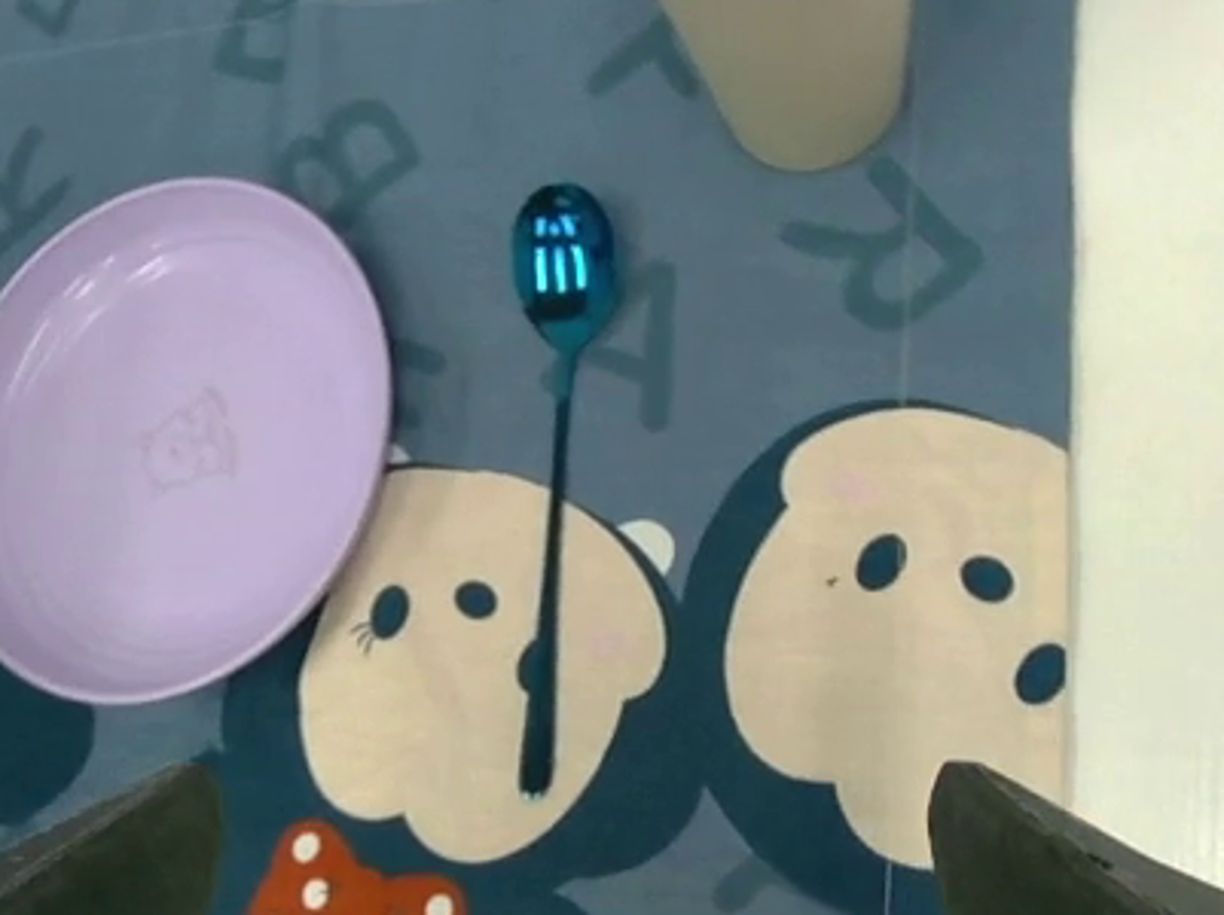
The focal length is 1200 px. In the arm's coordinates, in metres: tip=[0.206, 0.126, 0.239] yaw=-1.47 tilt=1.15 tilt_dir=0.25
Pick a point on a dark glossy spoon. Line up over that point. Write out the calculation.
Dark glossy spoon: pixel (563, 236)
Spot straight below the gripper: (814, 879)
Offset right in the picture ≈ -0.071 m
Offset up in the picture ≈ 0.208 m
Picture right, in the arm's axes = (cos(yaw), sin(yaw)) = (cos(-1.47), sin(-1.47)) = (0.101, -0.995)
Picture up, in the arm's axes = (-sin(yaw), cos(yaw)) = (0.995, 0.101)
Move = offset right · picture right + offset up · picture up = -0.071 · (0.101, -0.995) + 0.208 · (0.995, 0.101) = (0.200, 0.092) m
Goal = tip + move = (0.206, 0.126) + (0.200, 0.092) = (0.406, 0.218) m
Length of the move = √(0.200² + 0.092²) = 0.220 m
Lined up already (within 0.02 m)? 0.220 ≥ 0.02, so no
